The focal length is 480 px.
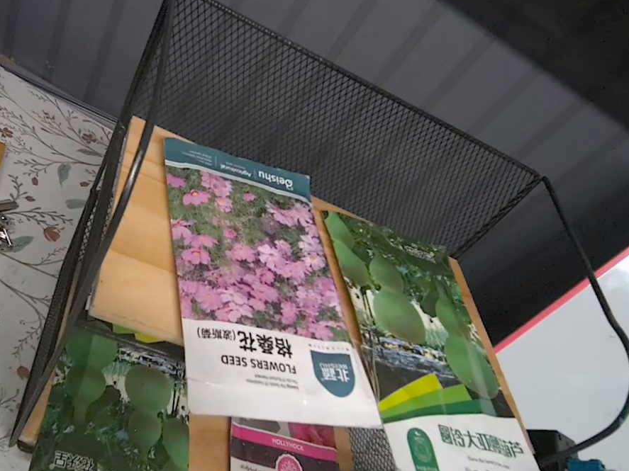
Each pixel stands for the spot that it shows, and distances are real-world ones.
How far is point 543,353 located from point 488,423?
245 millimetres

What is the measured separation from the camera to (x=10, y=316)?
328 mm

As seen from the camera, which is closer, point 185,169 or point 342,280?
point 185,169

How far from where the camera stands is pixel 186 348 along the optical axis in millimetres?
211

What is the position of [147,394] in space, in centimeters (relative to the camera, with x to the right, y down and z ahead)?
(-12.8, 11.5, 34.5)

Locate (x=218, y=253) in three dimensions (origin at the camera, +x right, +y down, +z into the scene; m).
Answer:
(-0.054, 0.009, 0.262)

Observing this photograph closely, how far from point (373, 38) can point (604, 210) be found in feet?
1.055

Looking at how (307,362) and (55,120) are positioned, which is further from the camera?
(55,120)

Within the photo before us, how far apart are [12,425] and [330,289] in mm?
235

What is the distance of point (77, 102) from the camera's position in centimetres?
55.1

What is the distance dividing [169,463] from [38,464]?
9.5 centimetres

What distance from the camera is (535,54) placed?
54.5 cm

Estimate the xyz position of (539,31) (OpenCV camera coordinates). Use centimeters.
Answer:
(19.1, -17.5, 53.2)

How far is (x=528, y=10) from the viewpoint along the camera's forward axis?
0.519 m

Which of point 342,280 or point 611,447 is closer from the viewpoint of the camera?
point 342,280

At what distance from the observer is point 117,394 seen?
32.8 cm

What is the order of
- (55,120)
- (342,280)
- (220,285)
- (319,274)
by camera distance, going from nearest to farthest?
1. (220,285)
2. (319,274)
3. (342,280)
4. (55,120)

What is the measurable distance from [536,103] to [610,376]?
25.3cm

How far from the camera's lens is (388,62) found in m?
0.546

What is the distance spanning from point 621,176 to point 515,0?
224mm

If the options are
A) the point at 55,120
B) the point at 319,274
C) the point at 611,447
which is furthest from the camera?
the point at 611,447

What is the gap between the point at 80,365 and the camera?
1.063 ft

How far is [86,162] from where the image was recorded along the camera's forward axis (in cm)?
47.7
